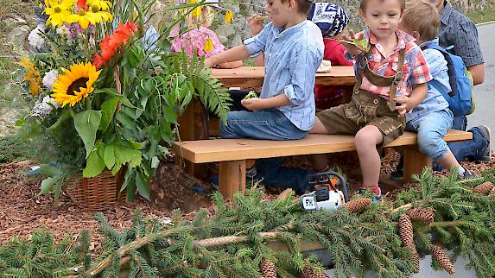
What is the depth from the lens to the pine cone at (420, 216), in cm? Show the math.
Edges: (406, 213), (434, 218)
Physical size across the line of sight ≈ 12.6 cm
Size in the image = √((434 - 406)² + (218 - 213)²) = 28 px
Focal length ≈ 690 px
Depth = focal length × physical size / size in the image = 690 × 12.6 / 28 = 310.5 cm
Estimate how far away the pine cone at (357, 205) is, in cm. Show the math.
Edges: (344, 207), (371, 200)
Physical size across the line of sight ≈ 12.4 cm
Size in the image = √((371 - 344)² + (207 - 200)²) = 28 px
Depth = focal length × physical size / size in the image = 690 × 12.4 / 28 = 305.6 cm
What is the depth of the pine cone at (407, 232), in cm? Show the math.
Edges: (404, 214), (408, 246)
Physical size across the line of sight ≈ 14.3 cm
Size in the image = √((408 - 404)² + (246 - 214)²) = 32 px
Depth = focal length × physical size / size in the image = 690 × 14.3 / 32 = 308.3 cm
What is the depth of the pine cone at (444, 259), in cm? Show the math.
Edges: (433, 245), (452, 274)
Physical size across the line of sight ≈ 15.4 cm
Size in the image = √((452 - 433)² + (274 - 245)²) = 35 px
Depth = focal length × physical size / size in the image = 690 × 15.4 / 35 = 303.6 cm
